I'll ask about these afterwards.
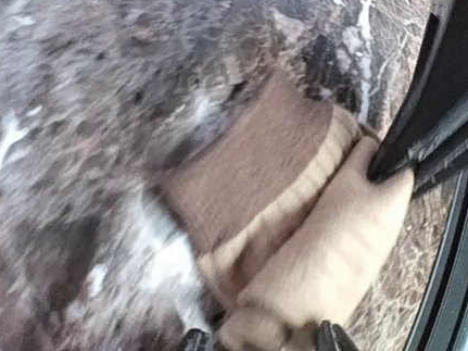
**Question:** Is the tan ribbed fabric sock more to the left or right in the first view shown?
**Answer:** right

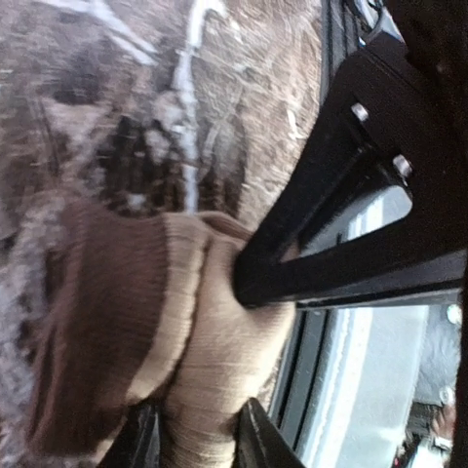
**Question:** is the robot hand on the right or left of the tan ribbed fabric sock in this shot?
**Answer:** right

